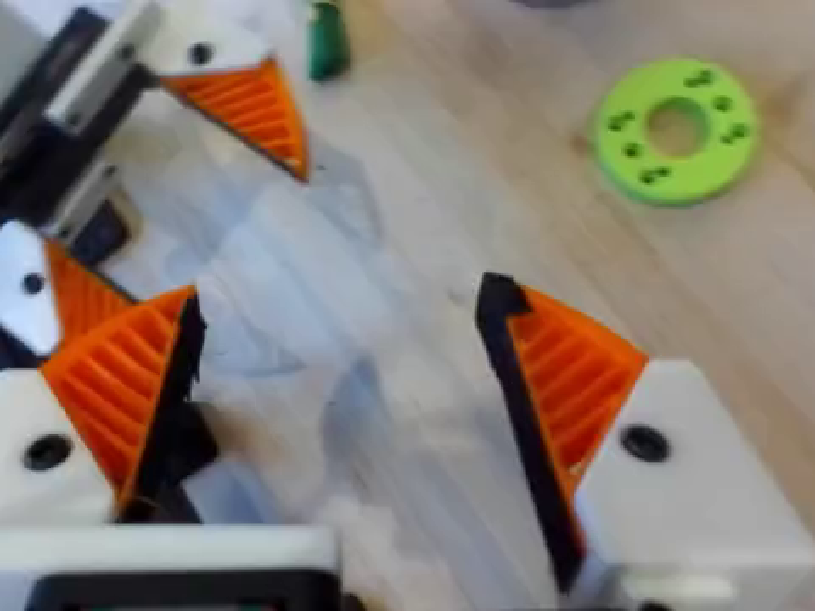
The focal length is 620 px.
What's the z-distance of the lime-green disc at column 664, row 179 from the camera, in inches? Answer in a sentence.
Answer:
Relative to the camera, the lime-green disc at column 664, row 179 sits at a depth of 16 in.
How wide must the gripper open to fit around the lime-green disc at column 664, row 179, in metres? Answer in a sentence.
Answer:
The lime-green disc at column 664, row 179 measures 0.10 m across.
